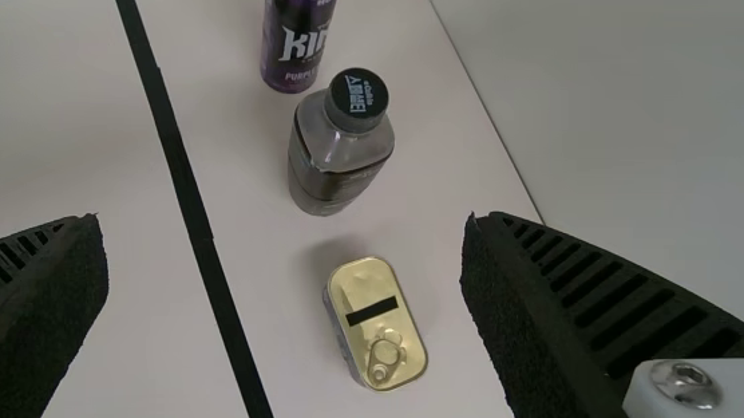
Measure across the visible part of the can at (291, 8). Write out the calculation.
True size ≈ 5.3 cm
Opposite edges: (266, 7), (332, 12)
Size in pixels = √((332 - 266)² + (12 - 7)²) = 66 px
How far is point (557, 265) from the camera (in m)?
0.09
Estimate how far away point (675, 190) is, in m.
0.37
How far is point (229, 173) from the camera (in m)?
0.48
